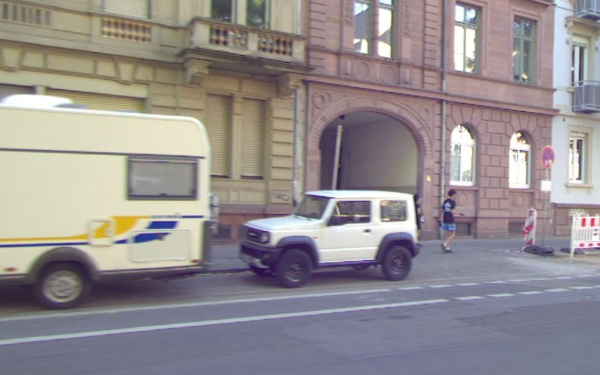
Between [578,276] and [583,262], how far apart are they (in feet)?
9.69

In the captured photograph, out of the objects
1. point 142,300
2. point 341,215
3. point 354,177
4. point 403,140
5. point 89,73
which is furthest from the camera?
point 354,177

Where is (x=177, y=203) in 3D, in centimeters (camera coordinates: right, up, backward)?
(-184, -24, -1001)

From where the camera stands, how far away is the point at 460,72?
20.0 meters

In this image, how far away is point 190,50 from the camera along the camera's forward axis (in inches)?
602

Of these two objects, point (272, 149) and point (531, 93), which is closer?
point (272, 149)

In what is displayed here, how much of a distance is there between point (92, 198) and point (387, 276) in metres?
5.59

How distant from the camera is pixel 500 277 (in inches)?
484

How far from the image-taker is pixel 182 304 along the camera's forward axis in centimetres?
948

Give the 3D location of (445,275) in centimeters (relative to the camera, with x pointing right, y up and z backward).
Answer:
(306, -178, -1271)

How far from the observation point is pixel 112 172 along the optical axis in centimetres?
964

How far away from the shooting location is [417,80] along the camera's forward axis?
1924cm

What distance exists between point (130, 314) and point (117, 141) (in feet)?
8.00

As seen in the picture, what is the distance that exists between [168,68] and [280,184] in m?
4.01

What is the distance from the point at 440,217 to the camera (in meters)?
16.5

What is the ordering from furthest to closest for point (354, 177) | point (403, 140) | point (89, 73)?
point (354, 177)
point (403, 140)
point (89, 73)

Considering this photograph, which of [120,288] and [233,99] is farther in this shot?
[233,99]

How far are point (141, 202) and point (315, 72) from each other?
8.87 meters

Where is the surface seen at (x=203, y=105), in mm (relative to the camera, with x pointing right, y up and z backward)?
(-2440, 2054, -16878)

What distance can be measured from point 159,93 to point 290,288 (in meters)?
7.17

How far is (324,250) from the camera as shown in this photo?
458 inches

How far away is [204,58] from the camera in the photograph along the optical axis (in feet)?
51.3

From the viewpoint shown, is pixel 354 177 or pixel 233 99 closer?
pixel 233 99
